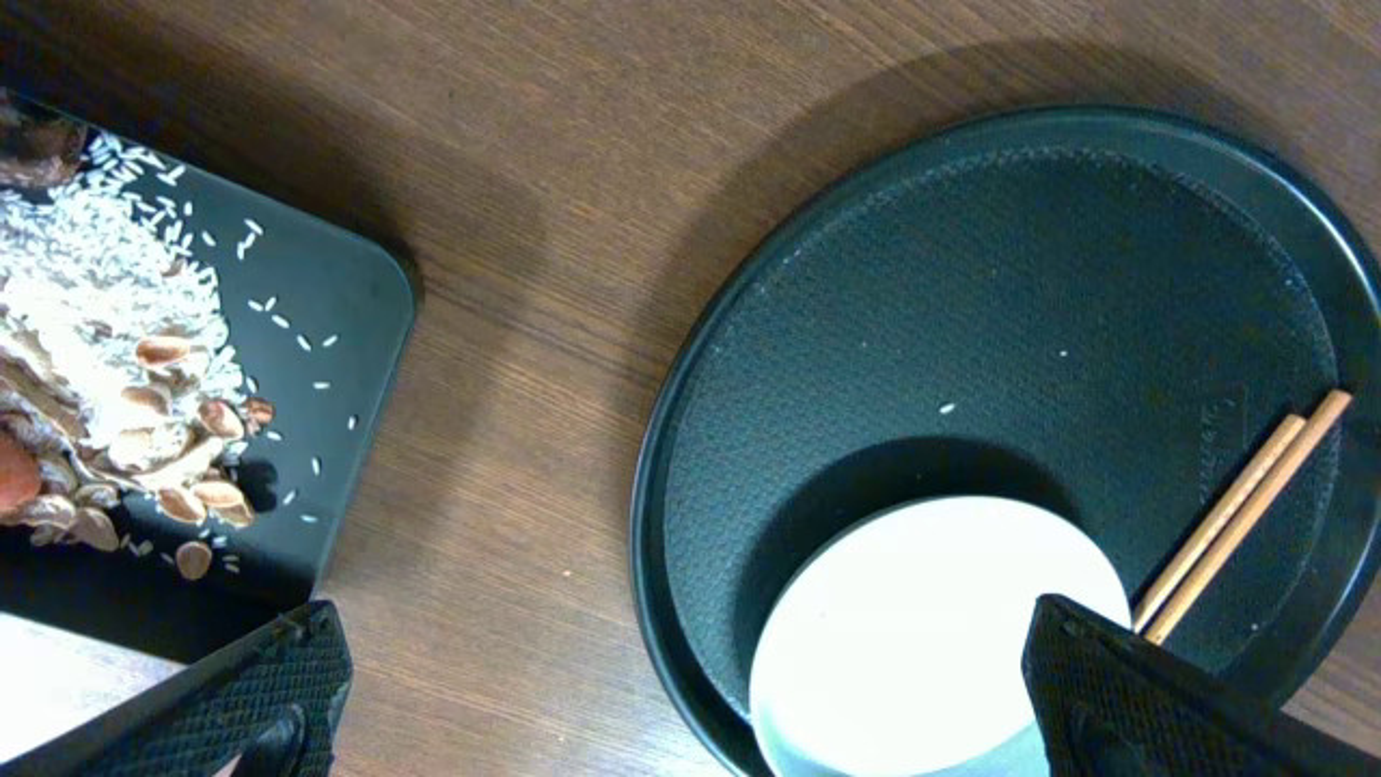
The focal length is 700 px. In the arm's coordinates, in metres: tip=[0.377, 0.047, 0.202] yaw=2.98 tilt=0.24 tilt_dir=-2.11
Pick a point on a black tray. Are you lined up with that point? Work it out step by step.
Black tray: pixel (1075, 273)
Where the gripper would land: (647, 353)
Gap right in the picture ~ 0.190 m
Gap up in the picture ~ 0.035 m
Picture right, in the arm's axes = (cos(yaw), sin(yaw)) = (cos(2.98), sin(2.98)) = (-0.987, 0.161)
Picture up, in the arm's axes = (-sin(yaw), cos(yaw)) = (-0.161, -0.987)
Move = gap right * picture right + gap up * picture up = 0.190 * (-0.987, 0.161) + 0.035 * (-0.161, -0.987) = (-0.193, -0.004) m
Goal = tip + move = (0.377, 0.047) + (-0.193, -0.004) = (0.184, 0.043) m
Distance to move = sqrt((-0.193)**2 + (-0.004)**2) = 0.193 m
Lined up (within 0.02 m)? 0.193 >= 0.02, so no
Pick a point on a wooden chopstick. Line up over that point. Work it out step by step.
Wooden chopstick: pixel (1334, 402)
Where the gripper would land: (647, 353)
Gap right in the picture ~ 0.327 m
Gap up in the picture ~ -0.026 m
Picture right, in the arm's axes = (cos(yaw), sin(yaw)) = (cos(2.98), sin(2.98)) = (-0.987, 0.161)
Picture up, in the arm's axes = (-sin(yaw), cos(yaw)) = (-0.161, -0.987)
Move = gap right * picture right + gap up * picture up = 0.327 * (-0.987, 0.161) + (-0.026) * (-0.161, -0.987) = (-0.319, 0.078) m
Goal = tip + move = (0.377, 0.047) + (-0.319, 0.078) = (0.058, 0.125) m
Distance to move = sqrt((-0.319)**2 + 0.078**2) = 0.328 m
Already lined up (within 0.02 m)? 0.328 >= 0.02, so no
